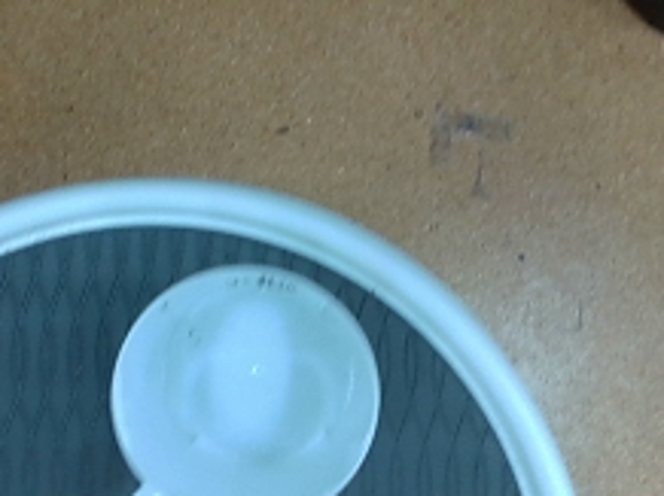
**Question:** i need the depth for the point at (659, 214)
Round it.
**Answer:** Around 52 centimetres.

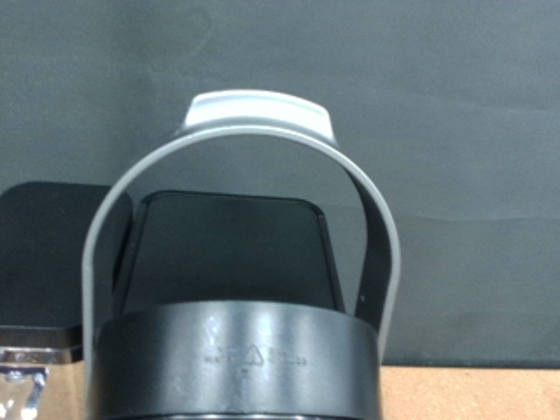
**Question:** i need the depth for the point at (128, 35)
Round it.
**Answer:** Around 44 centimetres.

